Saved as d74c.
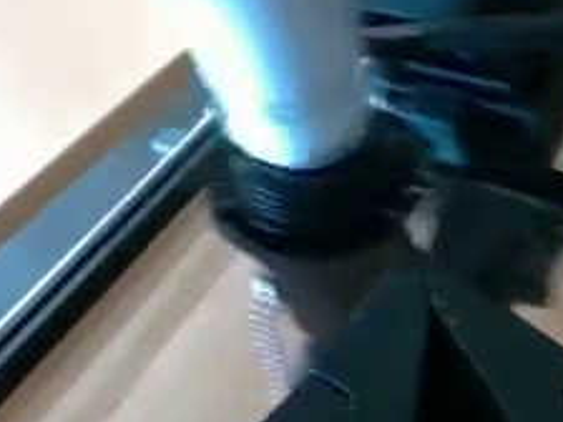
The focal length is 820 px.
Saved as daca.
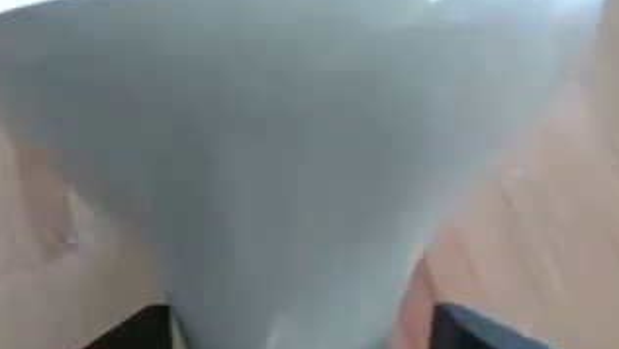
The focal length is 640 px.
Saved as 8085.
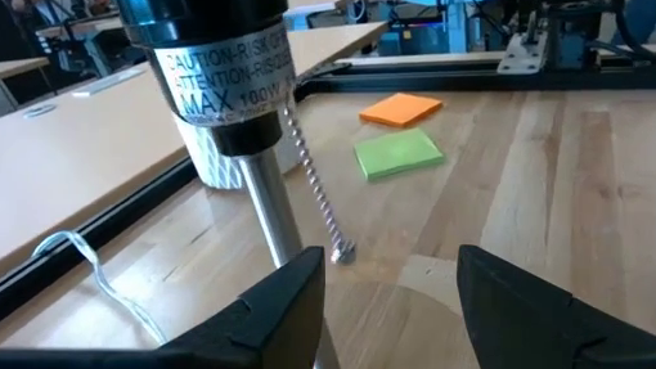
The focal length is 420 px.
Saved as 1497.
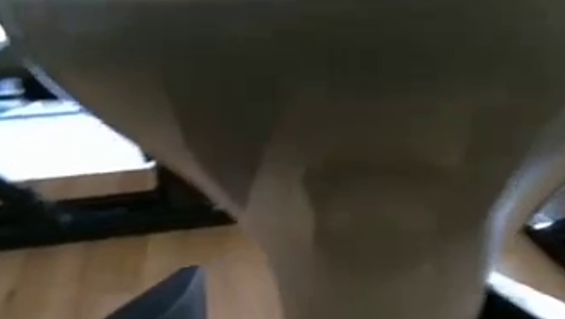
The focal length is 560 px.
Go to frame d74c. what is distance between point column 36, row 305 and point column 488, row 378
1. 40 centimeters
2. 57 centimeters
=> 1
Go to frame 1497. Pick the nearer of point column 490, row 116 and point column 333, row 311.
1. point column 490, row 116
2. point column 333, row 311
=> 1
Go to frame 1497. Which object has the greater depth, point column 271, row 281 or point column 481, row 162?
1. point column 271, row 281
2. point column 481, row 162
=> 1
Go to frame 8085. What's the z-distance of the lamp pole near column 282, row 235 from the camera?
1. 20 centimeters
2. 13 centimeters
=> 2
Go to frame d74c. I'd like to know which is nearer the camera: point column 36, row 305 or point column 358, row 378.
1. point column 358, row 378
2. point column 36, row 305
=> 1
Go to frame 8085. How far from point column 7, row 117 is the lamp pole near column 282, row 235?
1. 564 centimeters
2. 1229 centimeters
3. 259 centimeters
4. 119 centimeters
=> 4
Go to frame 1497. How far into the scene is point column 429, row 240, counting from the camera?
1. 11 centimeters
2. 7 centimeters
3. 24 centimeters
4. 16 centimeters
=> 2
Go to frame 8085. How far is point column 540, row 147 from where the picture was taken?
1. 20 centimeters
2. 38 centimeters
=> 2
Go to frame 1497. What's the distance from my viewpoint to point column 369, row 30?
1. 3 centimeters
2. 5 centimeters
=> 2
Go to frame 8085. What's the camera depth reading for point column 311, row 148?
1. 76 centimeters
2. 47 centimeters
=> 2
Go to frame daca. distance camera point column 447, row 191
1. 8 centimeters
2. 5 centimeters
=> 1
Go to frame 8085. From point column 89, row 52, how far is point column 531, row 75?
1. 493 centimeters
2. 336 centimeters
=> 2
